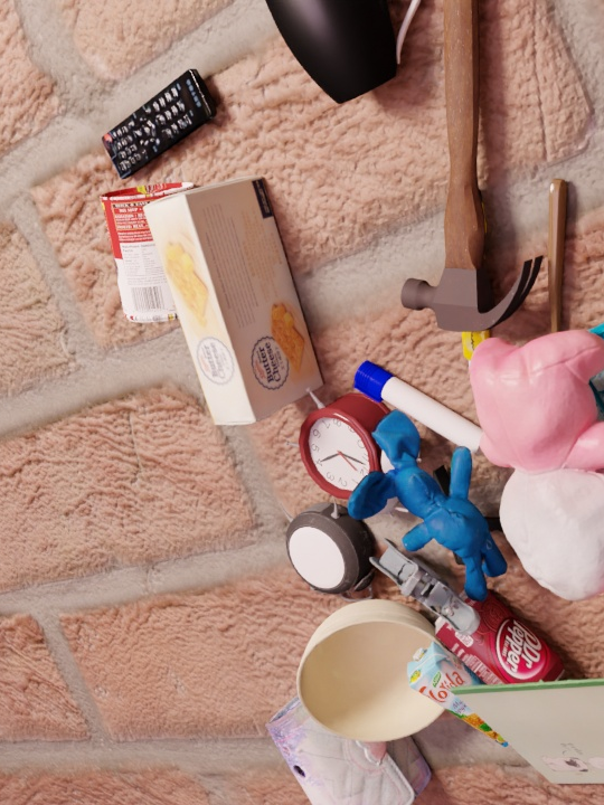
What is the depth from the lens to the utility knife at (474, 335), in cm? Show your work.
Edges: (479, 189), (477, 345)
Actual size parallel to the image plane ~ 12.8 cm
Apparent size = sqrt((479 - 477)**2 + (345 - 189)**2) = 156 px
Focal length ~ 1030 px
Depth = focal length * actual size / apparent size = 1030 * 12.8 / 156 = 84.5 cm
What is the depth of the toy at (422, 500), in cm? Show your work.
Edges: (368, 474), (506, 570)
Actual size parallel to the image plane ~ 14.3 cm
Apparent size = sqrt((506 - 368)**2 + (570 - 474)**2) = 168 px
Depth = focal length * actual size / apparent size = 1030 * 14.3 / 168 = 87.7 cm
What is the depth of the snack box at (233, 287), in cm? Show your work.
Edges: (201, 188), (272, 415)
Actual size parallel to the image plane ~ 21.5 cm
Apparent size = sqrt((272 - 201)**2 + (415 - 188)**2) = 238 px
Depth = focal length * actual size / apparent size = 1030 * 21.5 / 238 = 93.0 cm
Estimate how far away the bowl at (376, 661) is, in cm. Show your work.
Edges: (305, 709), (444, 709)
Actual size parallel to the image plane ~ 13.5 cm
Apparent size = 444 - 305 = 139 px
Depth = focal length * actual size / apparent size = 1030 * 13.5 / 139 = 100.0 cm
